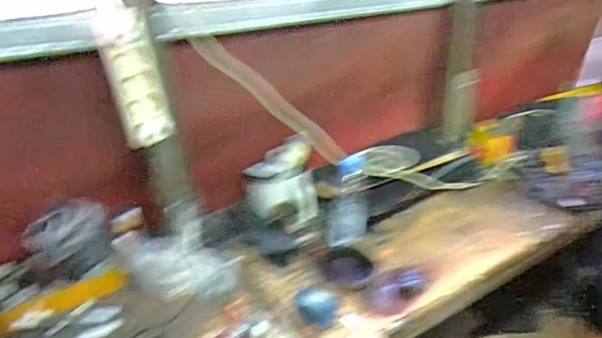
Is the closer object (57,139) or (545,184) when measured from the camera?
(57,139)

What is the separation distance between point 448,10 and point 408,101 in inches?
12.50

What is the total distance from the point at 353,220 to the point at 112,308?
59.8 cm

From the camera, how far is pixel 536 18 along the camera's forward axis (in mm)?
2225

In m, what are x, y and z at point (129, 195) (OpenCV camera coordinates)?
(-0.406, 0.062, 1.040)

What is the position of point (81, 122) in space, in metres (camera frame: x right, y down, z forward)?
(-0.531, -0.113, 1.066)

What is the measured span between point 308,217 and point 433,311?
393 mm

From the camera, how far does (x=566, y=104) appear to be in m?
1.641

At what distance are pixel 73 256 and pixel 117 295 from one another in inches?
5.21

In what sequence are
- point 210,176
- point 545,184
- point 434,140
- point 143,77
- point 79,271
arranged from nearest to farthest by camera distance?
1. point 143,77
2. point 79,271
3. point 210,176
4. point 545,184
5. point 434,140

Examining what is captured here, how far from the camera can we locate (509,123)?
1765mm

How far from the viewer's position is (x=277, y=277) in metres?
1.050

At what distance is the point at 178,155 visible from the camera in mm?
1122

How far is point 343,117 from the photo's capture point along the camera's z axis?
1.520 meters

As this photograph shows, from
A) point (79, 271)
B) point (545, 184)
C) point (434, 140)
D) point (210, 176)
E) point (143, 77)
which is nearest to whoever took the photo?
point (143, 77)

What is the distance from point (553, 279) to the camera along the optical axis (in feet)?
4.921

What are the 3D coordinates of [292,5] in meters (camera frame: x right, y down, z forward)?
(-0.022, -0.446, 1.212)

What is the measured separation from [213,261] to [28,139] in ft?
1.589

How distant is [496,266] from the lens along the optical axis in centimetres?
105.4

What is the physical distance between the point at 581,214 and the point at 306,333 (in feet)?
2.937

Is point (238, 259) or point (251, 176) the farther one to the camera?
point (251, 176)

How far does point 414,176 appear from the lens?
1.231 m

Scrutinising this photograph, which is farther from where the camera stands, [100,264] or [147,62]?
[100,264]
